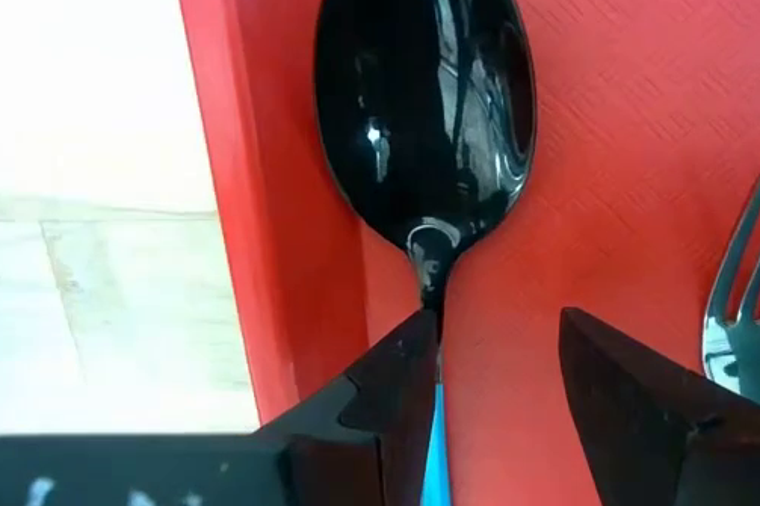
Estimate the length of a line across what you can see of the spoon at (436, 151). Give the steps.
Physical size: about 4.1 cm
Edges: (325, 151), (532, 151)
Apparent size = 532 - 325 = 207 px
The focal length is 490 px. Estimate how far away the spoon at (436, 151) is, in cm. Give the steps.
Depth = focal length * physical size / apparent size = 490 * 4.1 / 207 = 9.7 cm
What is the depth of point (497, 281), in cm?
11.3
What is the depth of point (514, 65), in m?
0.09
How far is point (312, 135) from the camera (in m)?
0.10
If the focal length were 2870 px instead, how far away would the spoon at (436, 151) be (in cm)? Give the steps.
Depth = focal length * physical size / apparent size = 2870 * 4.1 / 207 = 56.8 cm
